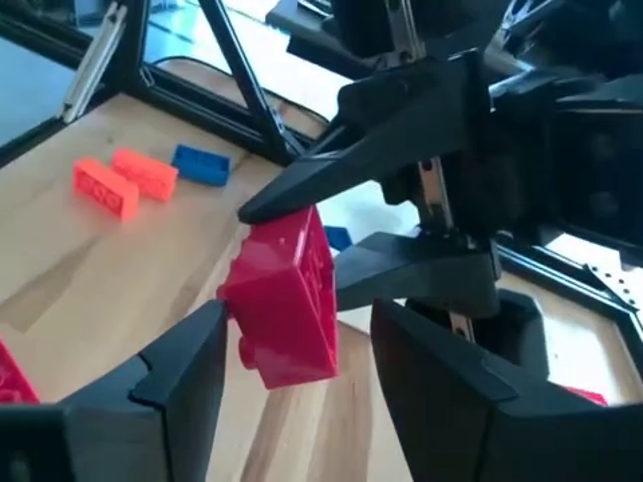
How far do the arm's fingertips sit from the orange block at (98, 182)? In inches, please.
It's 13.8 in.
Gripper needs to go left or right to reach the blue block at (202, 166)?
Looks like left.
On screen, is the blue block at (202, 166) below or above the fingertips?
In the 2D image, the blue block at (202, 166) is above the fingertips.
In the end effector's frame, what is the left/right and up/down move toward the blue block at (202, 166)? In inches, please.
In the tool frame, pointing the fingers straight at the blue block at (202, 166) calls for a shift of 3.1 in to the left and 1.4 in down.
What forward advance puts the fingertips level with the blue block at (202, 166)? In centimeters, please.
The blue block at (202, 166) is 39.0 cm ahead.
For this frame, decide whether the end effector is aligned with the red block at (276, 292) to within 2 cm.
Yes
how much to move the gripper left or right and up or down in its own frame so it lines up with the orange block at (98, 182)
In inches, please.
Shift 6.5 in to the left and 1.4 in down.
